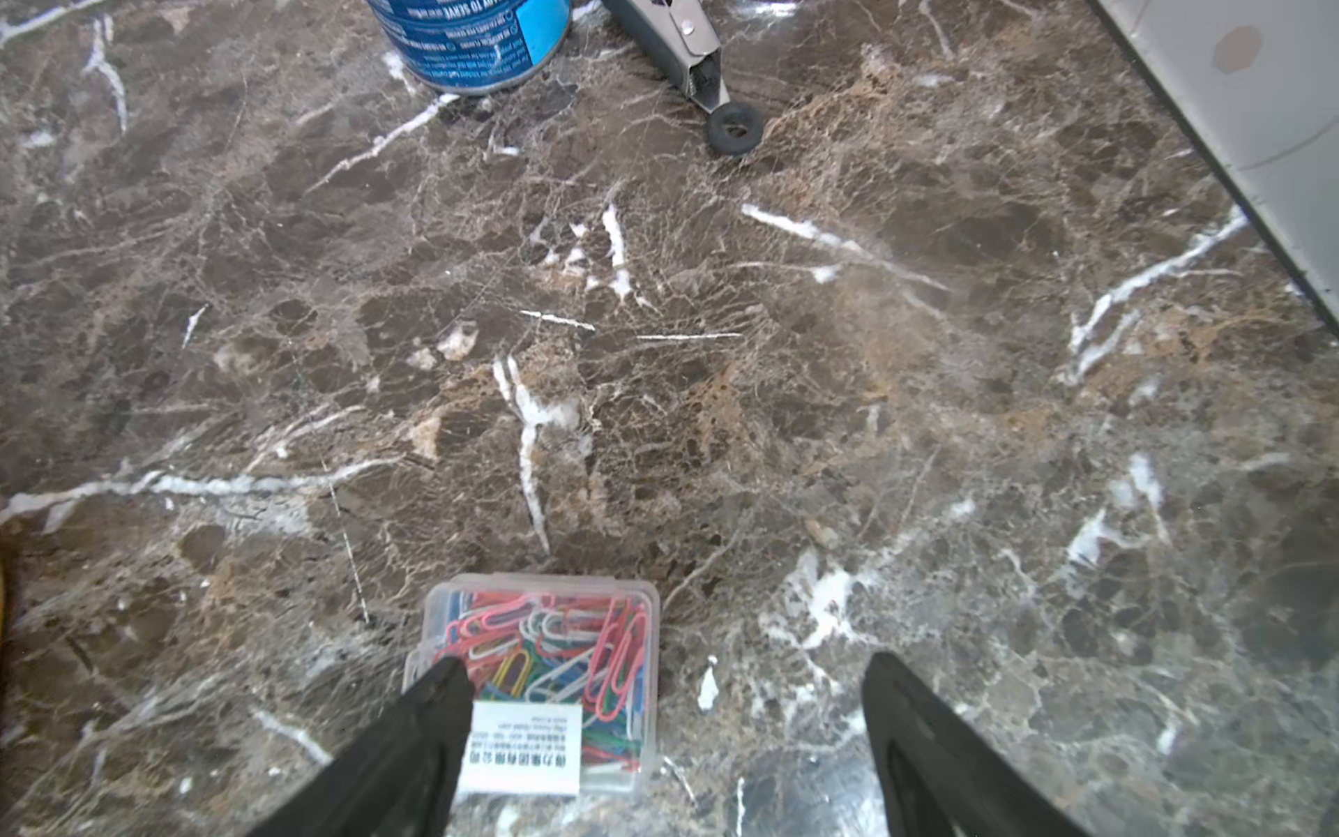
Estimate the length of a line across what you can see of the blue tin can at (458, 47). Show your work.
Actual size ≈ 6.7 cm
Edges: (396, 47), (557, 47)
Size in pixels = 557 - 396 = 161 px
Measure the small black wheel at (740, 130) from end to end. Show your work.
Actual size ≈ 2.3 cm
Edges: (707, 122), (762, 136)
Size in pixels = √((762 - 707)² + (136 - 122)²) = 57 px
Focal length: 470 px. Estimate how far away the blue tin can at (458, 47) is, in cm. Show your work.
Distance = focal length × actual size / size in pixels = 470 × 6.7 / 161 = 19.6 cm
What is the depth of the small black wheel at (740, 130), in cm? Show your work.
Distance = focal length × actual size / size in pixels = 470 × 2.3 / 57 = 19.0 cm
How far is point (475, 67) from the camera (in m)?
0.198
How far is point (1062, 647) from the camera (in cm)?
15.1
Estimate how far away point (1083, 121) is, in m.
0.195
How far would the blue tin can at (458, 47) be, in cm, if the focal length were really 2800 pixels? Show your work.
Distance = focal length × actual size / size in pixels = 2800 × 6.7 / 161 = 116.5 cm
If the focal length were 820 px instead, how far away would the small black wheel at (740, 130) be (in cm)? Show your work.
Distance = focal length × actual size / size in pixels = 820 × 2.3 / 57 = 33.1 cm
